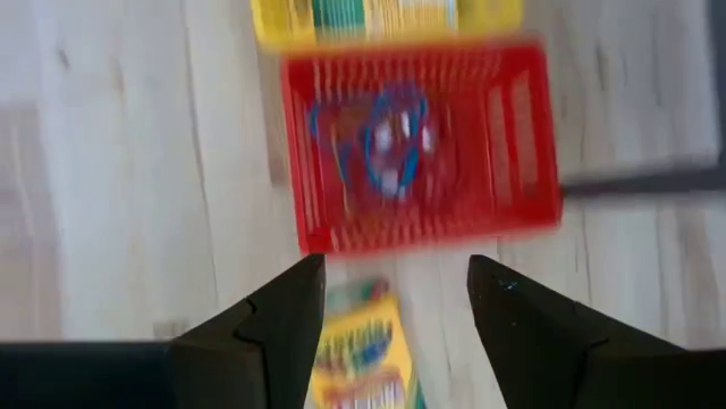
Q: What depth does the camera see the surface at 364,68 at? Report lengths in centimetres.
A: 21.7 centimetres
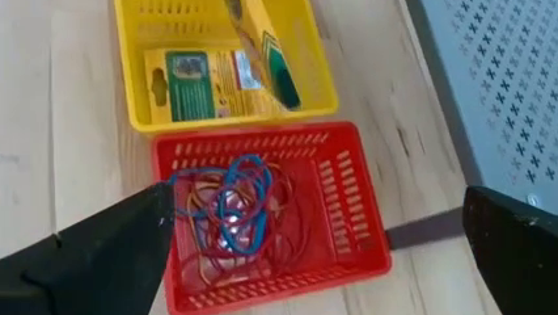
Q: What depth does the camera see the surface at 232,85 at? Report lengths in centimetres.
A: 34.7 centimetres
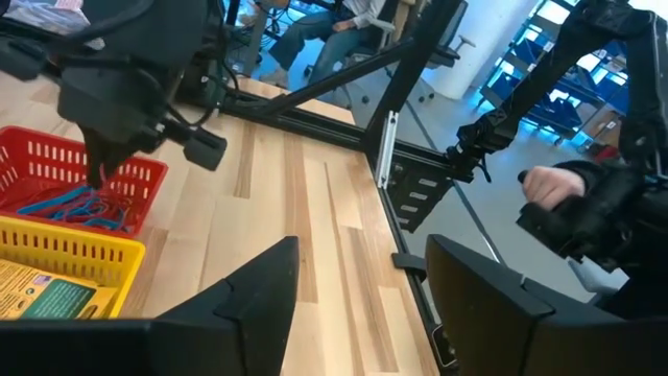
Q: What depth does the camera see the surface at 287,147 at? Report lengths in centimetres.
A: 61.5 centimetres
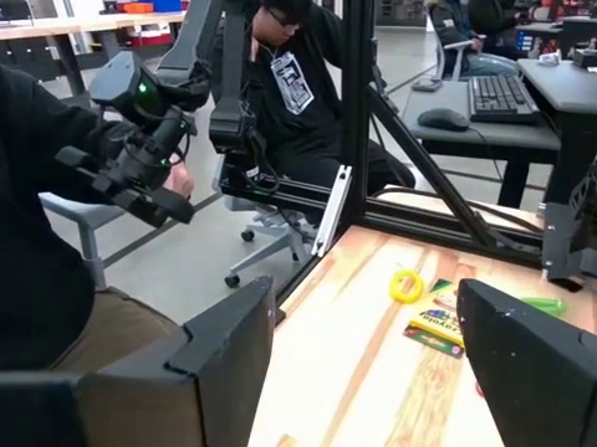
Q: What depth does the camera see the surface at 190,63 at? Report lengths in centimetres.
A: 56.6 centimetres
